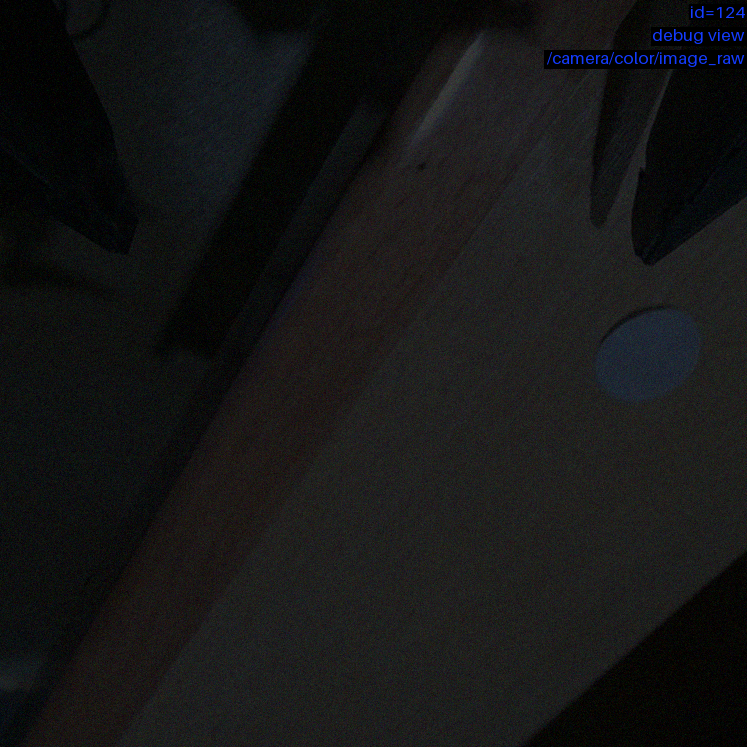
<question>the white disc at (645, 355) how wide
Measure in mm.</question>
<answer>25 mm</answer>
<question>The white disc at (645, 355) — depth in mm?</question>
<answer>141 mm</answer>
